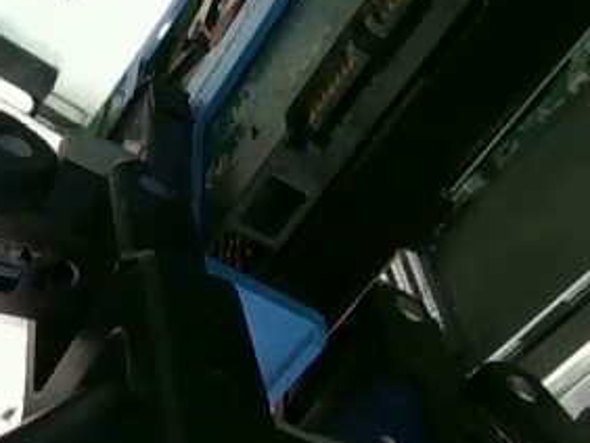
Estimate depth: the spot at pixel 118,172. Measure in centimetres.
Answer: 11.4 cm
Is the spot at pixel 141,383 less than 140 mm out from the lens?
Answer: yes
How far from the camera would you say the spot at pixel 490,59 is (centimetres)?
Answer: 11.5 cm
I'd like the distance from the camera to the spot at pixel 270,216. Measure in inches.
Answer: 4.9 in
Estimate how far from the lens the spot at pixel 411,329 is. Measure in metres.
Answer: 0.124 m
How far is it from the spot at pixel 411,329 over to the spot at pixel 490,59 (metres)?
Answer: 0.039 m
